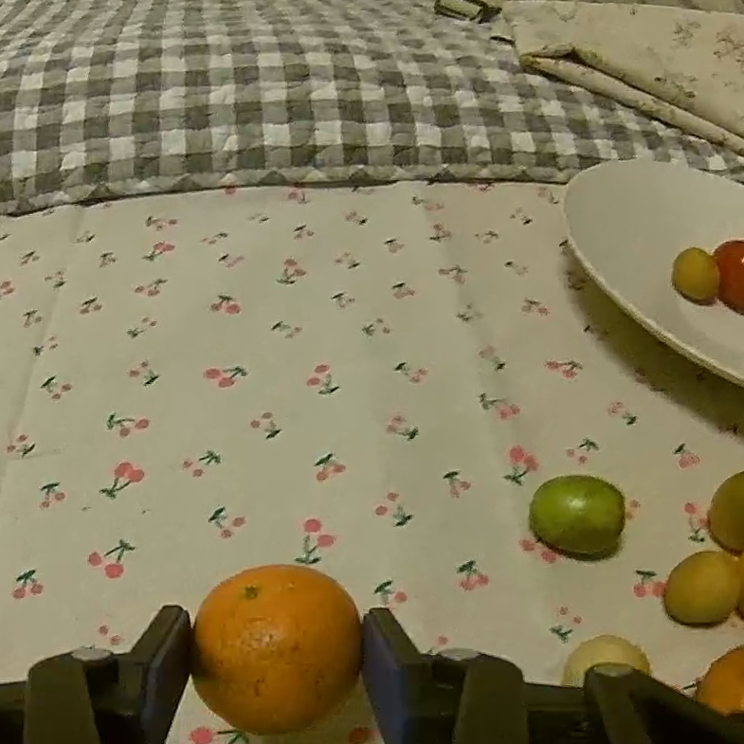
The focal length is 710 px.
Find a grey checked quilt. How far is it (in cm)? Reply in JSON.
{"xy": [99, 87], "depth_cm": 38.7}
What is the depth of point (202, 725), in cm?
19.7
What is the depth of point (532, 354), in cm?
29.9
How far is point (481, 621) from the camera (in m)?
0.21
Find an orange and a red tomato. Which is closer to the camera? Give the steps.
Orange: at (278, 630), depth: about 14.4 cm
Red tomato: at (741, 263), depth: about 30.3 cm
Depths: 14.4 < 30.3
Closer: orange
